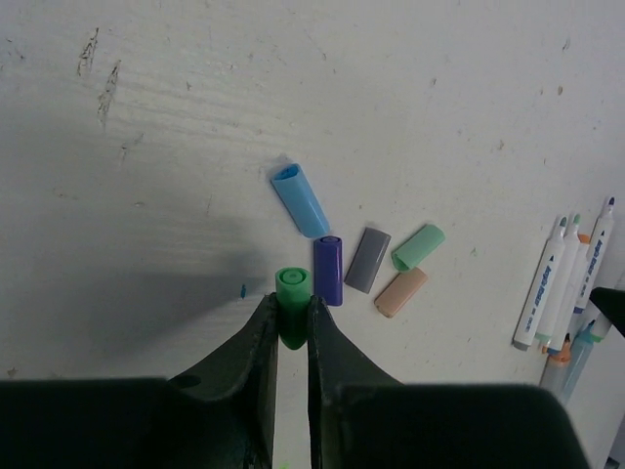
[request] is pixel (559, 29) nearer to camera compared to the white table at (439, 98)
(yes/no)
[reply] No
[request] Could you tell me how far apart pixel (289, 378) and the short green plastic pen cap at (291, 289) really are? [millimetres]
[reply] 73 mm
[request] From this vantage point, how far off is the short green plastic pen cap at (291, 289)? [millimetres]
[reply] 131 mm
[request] How far is pixel (588, 428) from me, looking through this camera? [millimetres]
[reply] 522 mm
[request] From where this photo was taken, how far away is pixel (398, 46)? [millimetres]
[reply] 168 mm
[request] How far is pixel (579, 407) beyond pixel (252, 337) as seen from the camera? [millimetres]
[reply] 375 mm
